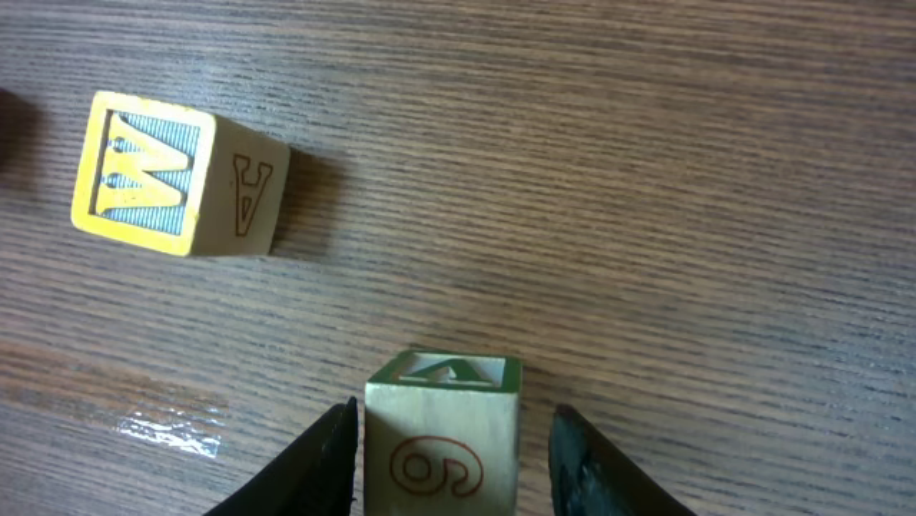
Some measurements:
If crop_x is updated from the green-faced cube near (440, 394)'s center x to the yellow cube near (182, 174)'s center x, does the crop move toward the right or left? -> left
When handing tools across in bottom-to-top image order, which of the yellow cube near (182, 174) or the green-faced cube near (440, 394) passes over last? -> the yellow cube
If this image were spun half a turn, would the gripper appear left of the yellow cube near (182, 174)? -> yes
